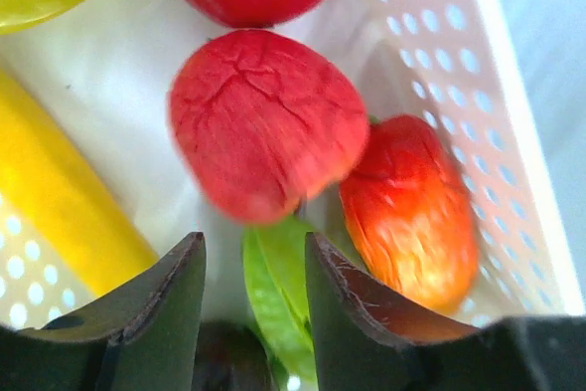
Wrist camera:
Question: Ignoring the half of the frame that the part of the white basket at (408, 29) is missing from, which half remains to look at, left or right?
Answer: right

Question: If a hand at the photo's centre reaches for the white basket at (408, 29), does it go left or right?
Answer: right

